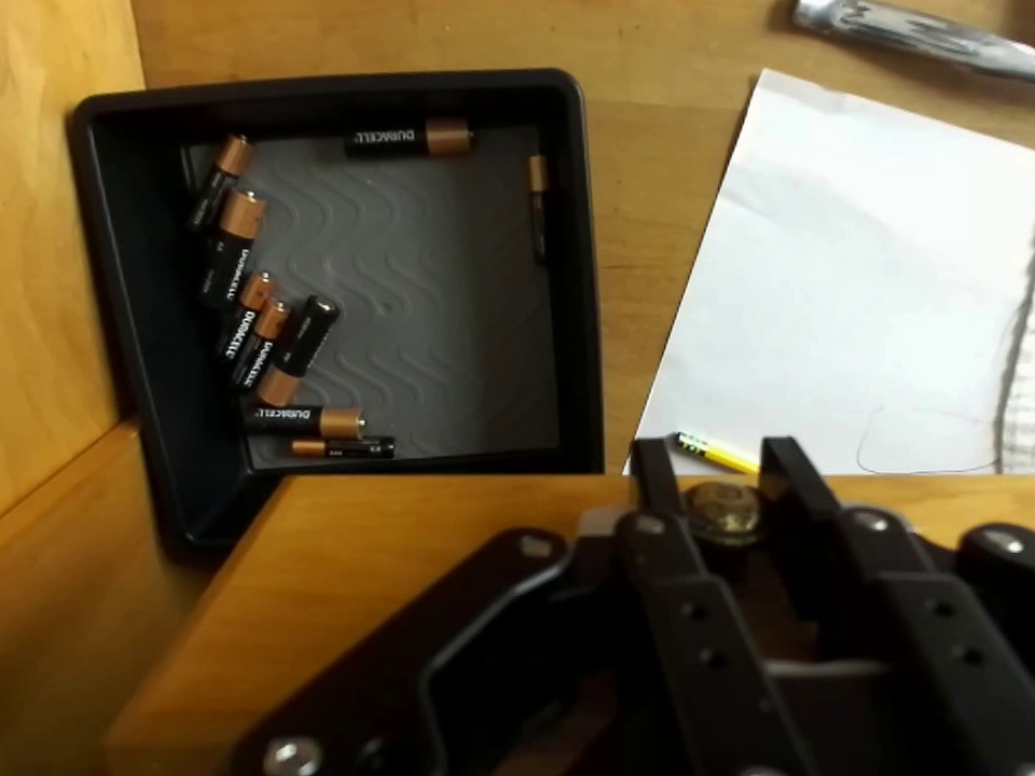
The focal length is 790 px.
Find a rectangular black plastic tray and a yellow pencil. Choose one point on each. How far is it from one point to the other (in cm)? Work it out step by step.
Rectangular black plastic tray: at (459, 354), depth ~ 33.2 cm
Yellow pencil: at (694, 440), depth ~ 36.4 cm
Offset in the image plane ~ 11.0 cm
Depth offset = 36.4 - 33.2 = 3.2 cm
Straight-line distance = sqrt(offset in the image plane**2 + depth offset**2) = sqrt(11.0**2 + 3.2**2) = 11.5 cm
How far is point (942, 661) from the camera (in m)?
0.09
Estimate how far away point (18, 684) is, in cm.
23.4
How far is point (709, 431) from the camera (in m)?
0.36
